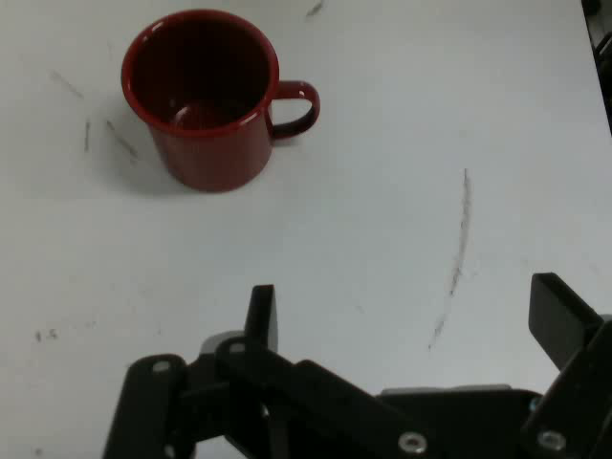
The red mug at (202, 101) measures 123 mm across.
